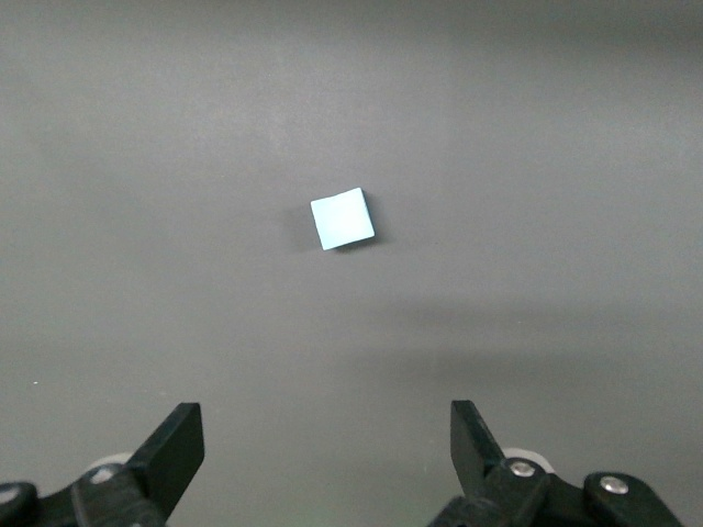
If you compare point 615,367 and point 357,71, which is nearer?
point 357,71

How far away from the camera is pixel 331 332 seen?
0.578 m

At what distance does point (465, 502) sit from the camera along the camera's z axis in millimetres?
88

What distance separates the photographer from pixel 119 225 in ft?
1.859

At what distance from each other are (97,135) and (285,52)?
26.7 cm

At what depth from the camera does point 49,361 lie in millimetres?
604

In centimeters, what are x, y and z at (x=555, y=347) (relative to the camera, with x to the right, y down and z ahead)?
(26.8, 10.6, 56.7)

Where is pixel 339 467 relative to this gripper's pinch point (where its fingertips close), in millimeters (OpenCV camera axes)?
(-11, 225, 447)

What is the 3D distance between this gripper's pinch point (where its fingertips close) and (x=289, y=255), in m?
0.414

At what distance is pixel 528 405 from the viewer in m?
0.582

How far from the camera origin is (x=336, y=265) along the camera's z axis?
56.3cm

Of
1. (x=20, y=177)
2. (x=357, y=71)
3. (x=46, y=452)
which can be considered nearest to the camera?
(x=357, y=71)

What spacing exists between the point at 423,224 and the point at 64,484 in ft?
2.153

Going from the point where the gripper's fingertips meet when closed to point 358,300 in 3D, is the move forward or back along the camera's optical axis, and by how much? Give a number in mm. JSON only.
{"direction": "forward", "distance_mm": 405}

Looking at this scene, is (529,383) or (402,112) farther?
(529,383)

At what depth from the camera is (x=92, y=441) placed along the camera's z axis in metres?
0.623

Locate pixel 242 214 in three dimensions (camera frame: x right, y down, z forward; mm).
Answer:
(-148, -70, 557)

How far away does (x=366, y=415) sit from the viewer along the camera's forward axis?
59.6 centimetres

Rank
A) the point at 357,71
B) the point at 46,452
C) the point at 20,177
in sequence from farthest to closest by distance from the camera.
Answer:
the point at 46,452 > the point at 20,177 > the point at 357,71

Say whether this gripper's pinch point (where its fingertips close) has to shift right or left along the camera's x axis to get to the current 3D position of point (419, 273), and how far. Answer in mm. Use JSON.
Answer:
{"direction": "right", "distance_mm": 94}

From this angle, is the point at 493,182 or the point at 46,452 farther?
the point at 46,452

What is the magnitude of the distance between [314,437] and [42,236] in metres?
0.466

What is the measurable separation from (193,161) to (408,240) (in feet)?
0.969

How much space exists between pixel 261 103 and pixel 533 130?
0.339 metres

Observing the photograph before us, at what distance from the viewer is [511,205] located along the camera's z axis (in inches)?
21.21

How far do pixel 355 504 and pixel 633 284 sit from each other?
49.1cm

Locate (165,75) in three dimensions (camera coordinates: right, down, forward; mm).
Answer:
(-239, -243, 531)
